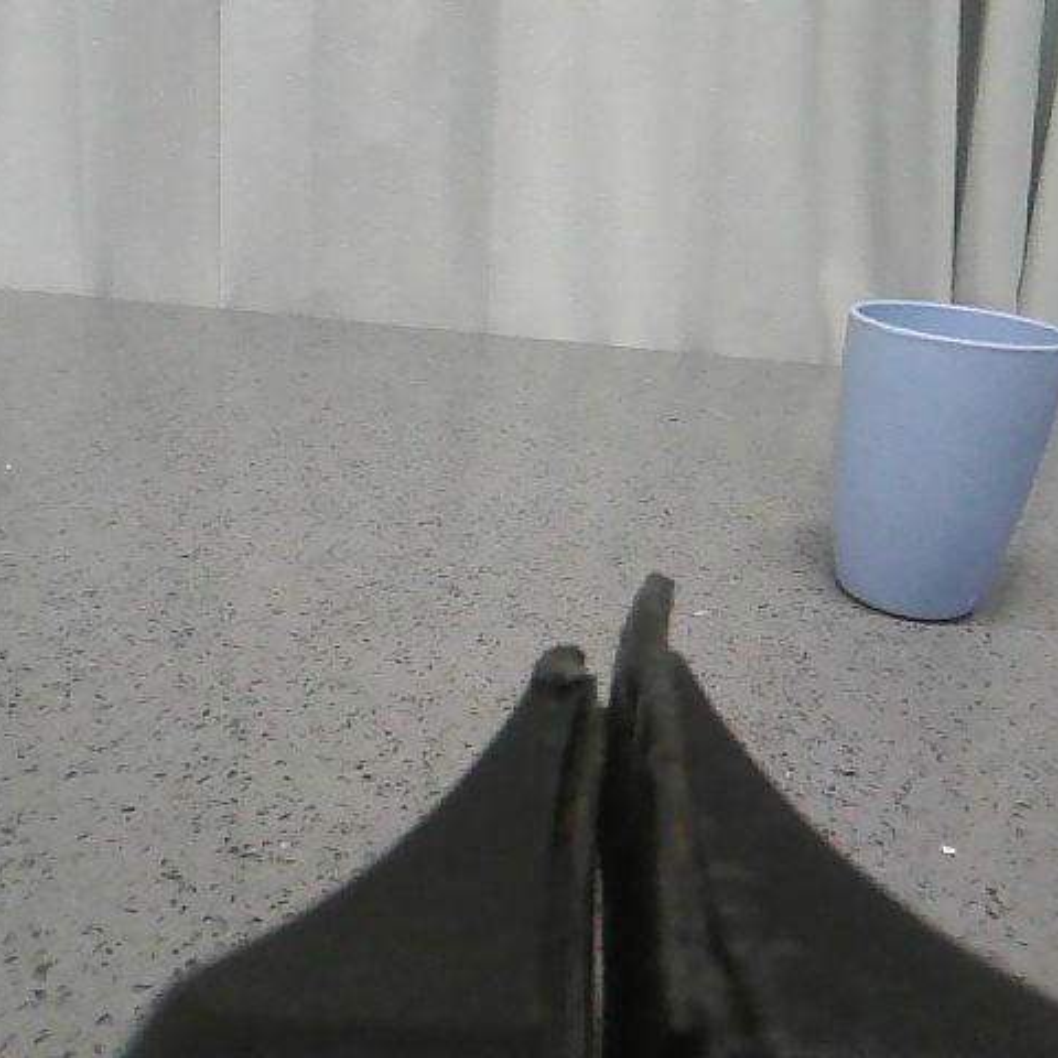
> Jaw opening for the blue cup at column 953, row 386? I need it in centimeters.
6.7 cm or so.
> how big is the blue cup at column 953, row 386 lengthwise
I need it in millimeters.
Around 121 mm, longest side.
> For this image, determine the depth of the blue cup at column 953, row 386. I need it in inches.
It's roughly 13.9 in from the lens.
